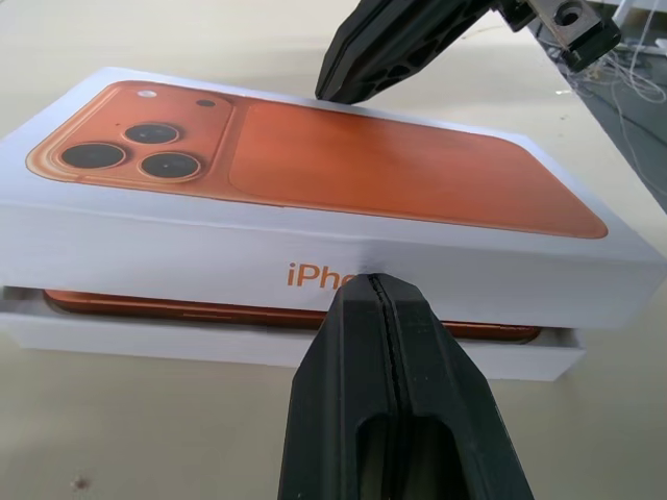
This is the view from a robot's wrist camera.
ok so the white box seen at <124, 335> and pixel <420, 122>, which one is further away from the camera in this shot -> pixel <420, 122>
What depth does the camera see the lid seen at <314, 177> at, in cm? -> 10.8 centimetres
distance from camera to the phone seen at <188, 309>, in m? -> 0.104 metres
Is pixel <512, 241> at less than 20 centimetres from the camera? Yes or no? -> yes
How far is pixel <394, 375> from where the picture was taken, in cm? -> 6.3 centimetres
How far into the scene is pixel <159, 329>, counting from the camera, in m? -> 0.106 metres
